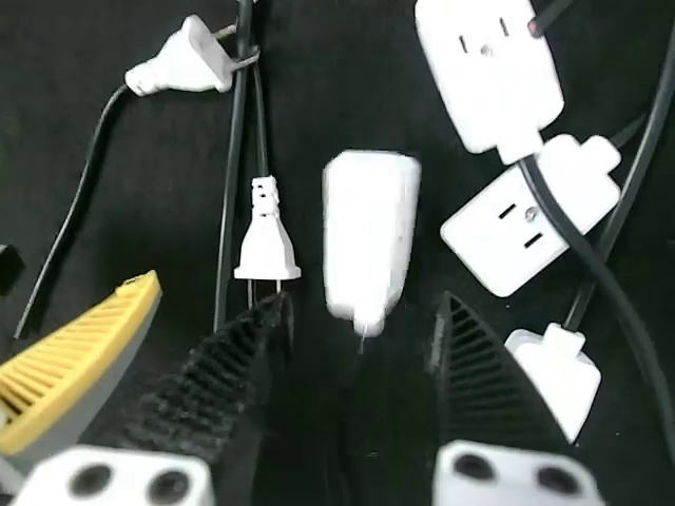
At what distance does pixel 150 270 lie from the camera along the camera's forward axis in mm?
204

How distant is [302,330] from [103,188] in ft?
0.335

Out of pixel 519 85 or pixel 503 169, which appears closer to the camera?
pixel 519 85

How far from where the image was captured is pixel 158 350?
21.1 cm

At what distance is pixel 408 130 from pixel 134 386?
0.163 m

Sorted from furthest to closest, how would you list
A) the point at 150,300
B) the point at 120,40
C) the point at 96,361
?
the point at 120,40
the point at 150,300
the point at 96,361

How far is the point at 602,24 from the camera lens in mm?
152

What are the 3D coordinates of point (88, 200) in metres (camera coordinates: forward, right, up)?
(0.204, -0.103, 0.019)

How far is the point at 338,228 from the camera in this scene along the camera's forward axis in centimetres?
15.6

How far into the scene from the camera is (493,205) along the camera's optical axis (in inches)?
5.93

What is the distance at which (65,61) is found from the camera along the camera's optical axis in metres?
0.194

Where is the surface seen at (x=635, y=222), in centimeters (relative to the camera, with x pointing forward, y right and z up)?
(16.1, 10.1, 0.8)

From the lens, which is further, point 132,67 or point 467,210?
point 132,67

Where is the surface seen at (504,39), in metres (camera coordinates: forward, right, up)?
(0.139, 0.050, 0.059)

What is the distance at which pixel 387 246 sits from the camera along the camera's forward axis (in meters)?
0.153

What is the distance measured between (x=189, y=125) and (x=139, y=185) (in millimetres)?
33

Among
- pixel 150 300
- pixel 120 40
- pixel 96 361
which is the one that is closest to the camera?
pixel 96 361

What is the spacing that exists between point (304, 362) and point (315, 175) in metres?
0.076

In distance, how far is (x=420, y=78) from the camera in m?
0.167

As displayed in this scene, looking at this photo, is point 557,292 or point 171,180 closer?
point 557,292

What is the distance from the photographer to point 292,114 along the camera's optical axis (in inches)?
7.02

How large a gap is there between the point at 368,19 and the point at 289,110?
1.64 inches

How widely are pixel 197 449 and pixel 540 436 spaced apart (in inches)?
2.29
